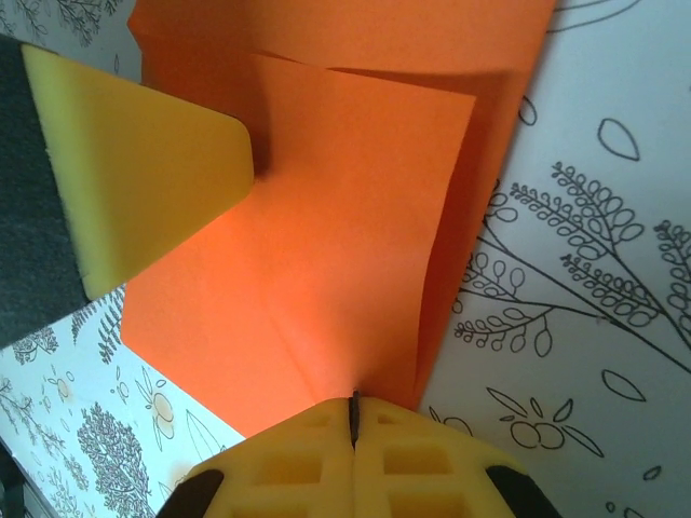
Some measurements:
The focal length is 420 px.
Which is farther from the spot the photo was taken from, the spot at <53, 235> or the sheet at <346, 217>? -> That would be the sheet at <346, 217>.
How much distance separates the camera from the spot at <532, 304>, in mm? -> Estimated at 69mm.
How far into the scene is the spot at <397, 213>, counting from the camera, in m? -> 0.075m from the camera.
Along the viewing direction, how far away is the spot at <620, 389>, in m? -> 0.065m from the camera.
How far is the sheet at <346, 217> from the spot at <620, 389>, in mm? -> ~54mm
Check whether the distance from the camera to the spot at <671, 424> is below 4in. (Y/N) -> Y
